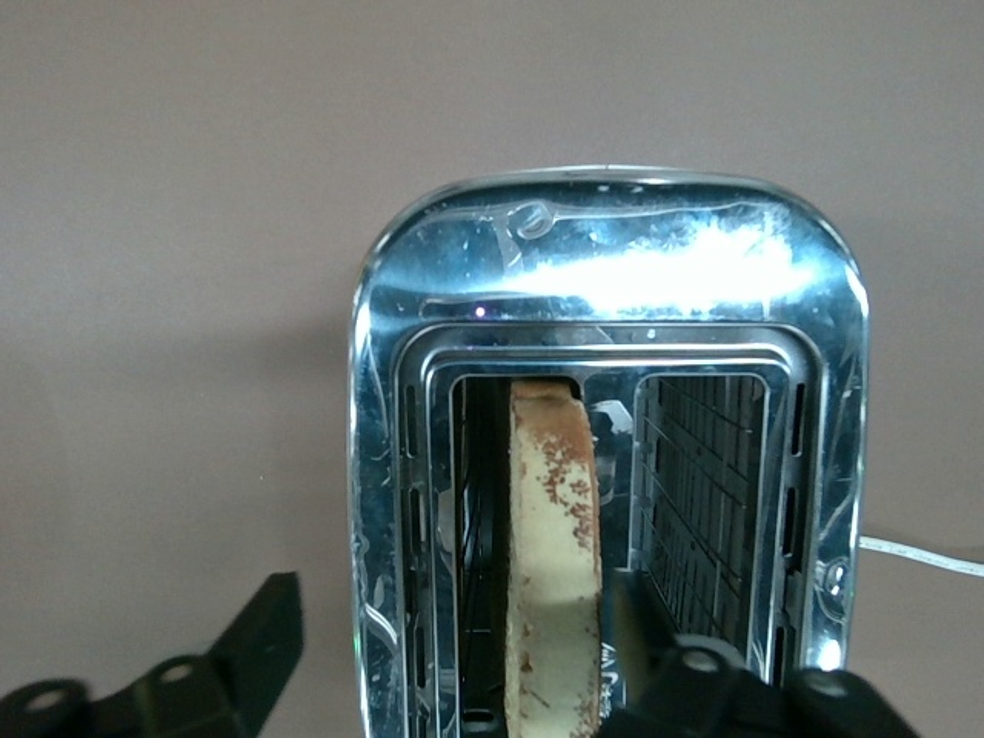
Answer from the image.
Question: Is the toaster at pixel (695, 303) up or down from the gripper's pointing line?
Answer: up

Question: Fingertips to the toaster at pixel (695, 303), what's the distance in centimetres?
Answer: approx. 10.2 centimetres

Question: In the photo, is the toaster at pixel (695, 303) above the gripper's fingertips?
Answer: yes

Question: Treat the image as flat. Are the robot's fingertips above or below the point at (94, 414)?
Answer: below

